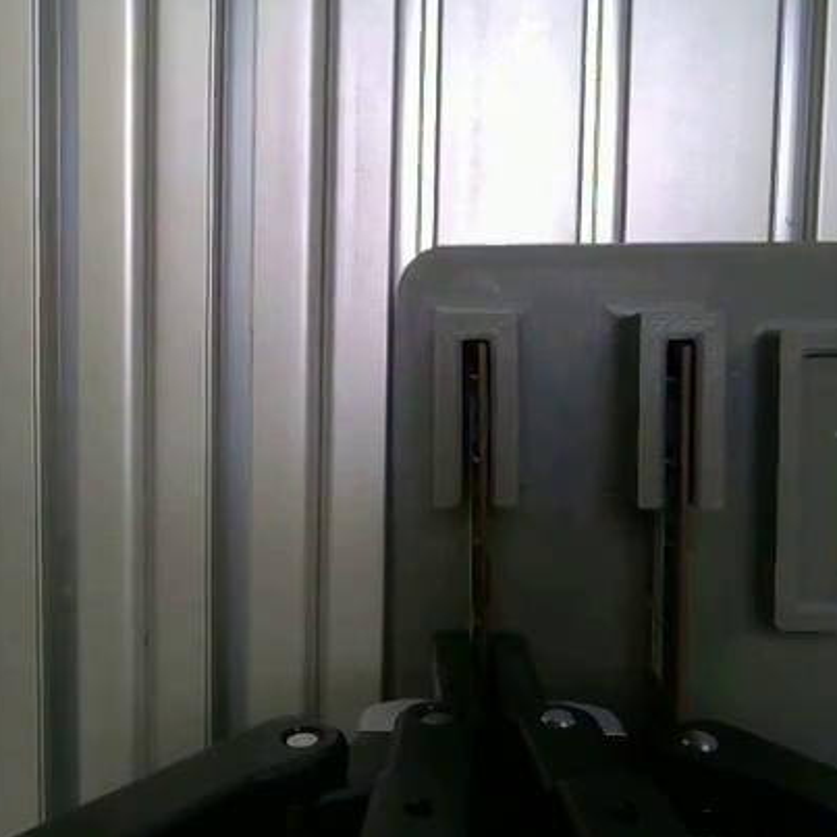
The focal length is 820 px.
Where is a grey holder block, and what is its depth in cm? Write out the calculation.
Location: (819, 364)
Endpoints: (818, 325), (818, 630)
Size in the image = 630 - 325 = 305 px
Physical size ≈ 5.8 cm
Depth = focal length × physical size / size in the image = 820 × 5.8 / 305 = 15.6 cm
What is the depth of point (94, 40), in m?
0.18
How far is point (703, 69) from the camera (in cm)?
16.7
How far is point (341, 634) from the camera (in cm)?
17.9
